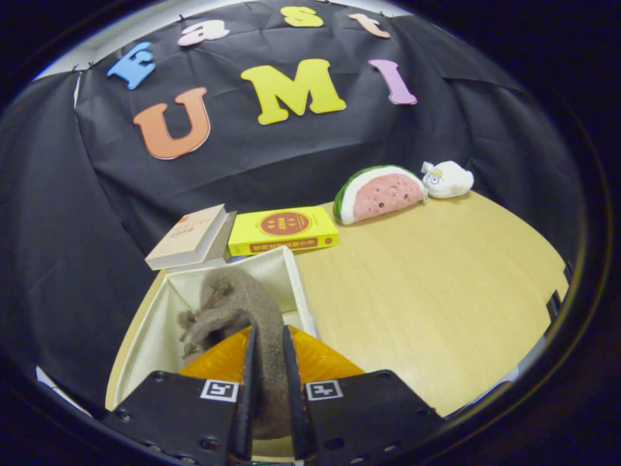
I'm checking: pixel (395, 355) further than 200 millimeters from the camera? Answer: yep
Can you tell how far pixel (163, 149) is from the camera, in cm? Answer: 62.2
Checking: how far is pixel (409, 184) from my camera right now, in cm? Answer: 57.2
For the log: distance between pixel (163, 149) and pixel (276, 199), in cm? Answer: 54.0
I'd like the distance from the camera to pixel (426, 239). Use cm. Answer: 47.3
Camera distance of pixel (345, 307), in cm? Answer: 34.6
